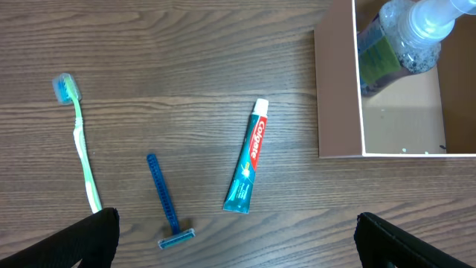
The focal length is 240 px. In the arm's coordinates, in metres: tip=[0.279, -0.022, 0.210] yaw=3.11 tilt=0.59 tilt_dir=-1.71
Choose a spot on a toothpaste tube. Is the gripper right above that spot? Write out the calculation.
Toothpaste tube: pixel (236, 202)
Going straight down, the gripper lands at: (225, 183)
Offset right in the picture ≈ 0.014 m
Offset up in the picture ≈ -0.022 m
Picture right, in the arm's axes = (cos(yaw), sin(yaw)) = (cos(3.11), sin(3.11)) = (-1.000, 0.032)
Picture up, in the arm's axes = (-sin(yaw), cos(yaw)) = (-0.032, -1.000)
Move = offset right × picture right + offset up × picture up = 0.014 × (-1.000, 0.032) + (-0.022) × (-0.032, -1.000) = (-0.013, 0.022) m
New position = tip + move = (0.279, -0.022) + (-0.013, 0.022) = (0.266, 0.000) m
Length of the move = √((-0.013)² + 0.022²) = 0.026 m
Lined up (within 0.02 m)? 0.026 ≥ 0.02, so no
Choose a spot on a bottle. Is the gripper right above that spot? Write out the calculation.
Bottle: pixel (399, 45)
Going straight down, the gripper lands at: (225, 183)
Offset right in the picture ≈ 0.170 m
Offset up in the picture ≈ 0.143 m
Picture right, in the arm's axes = (cos(yaw), sin(yaw)) = (cos(3.11), sin(3.11)) = (-1.000, 0.032)
Picture up, in the arm's axes = (-sin(yaw), cos(yaw)) = (-0.032, -1.000)
Move = offset right × picture right + offset up × picture up = 0.170 × (-1.000, 0.032) + 0.143 × (-0.032, -1.000) = (-0.175, -0.138) m
New position = tip + move = (0.279, -0.022) + (-0.175, -0.138) = (0.104, -0.160) m
Length of the move = √((-0.175)² + (-0.138)²) = 0.223 m
Lined up (within 0.02 m)? 0.223 ≥ 0.02, so no
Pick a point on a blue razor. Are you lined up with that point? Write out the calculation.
Blue razor: pixel (181, 237)
Going straight down, the gripper lands at: (225, 183)
Offset right in the picture ≈ -0.052 m
Offset up in the picture ≈ -0.062 m
Picture right, in the arm's axes = (cos(yaw), sin(yaw)) = (cos(3.11), sin(3.11)) = (-1.000, 0.032)
Picture up, in the arm's axes = (-sin(yaw), cos(yaw)) = (-0.032, -1.000)
Move = offset right × picture right + offset up × picture up = -0.052 × (-1.000, 0.032) + (-0.062) × (-0.032, -1.000) = (0.054, 0.060) m
New position = tip + move = (0.279, -0.022) + (0.054, 0.060) = (0.333, 0.038) m
Length of the move = √(0.054² + 0.060²) = 0.081 m
Lined up (within 0.02 m)? 0.081 ≥ 0.02, so no
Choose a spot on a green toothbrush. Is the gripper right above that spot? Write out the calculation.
Green toothbrush: pixel (68, 95)
Going straight down, the gripper lands at: (225, 183)
Offset right in the picture ≈ -0.200 m
Offset up in the picture ≈ 0.108 m
Picture right, in the arm's axes = (cos(yaw), sin(yaw)) = (cos(3.11), sin(3.11)) = (-1.000, 0.032)
Picture up, in the arm's axes = (-sin(yaw), cos(yaw)) = (-0.032, -1.000)
Move = offset right × picture right + offset up × picture up = -0.200 × (-1.000, 0.032) + 0.108 × (-0.032, -1.000) = (0.197, -0.114) m
New position = tip + move = (0.279, -0.022) + (0.197, -0.114) = (0.476, -0.136) m
Length of the move = √(0.197² + (-0.114)²) = 0.228 m
Lined up (within 0.02 m)? 0.228 ≥ 0.02, so no
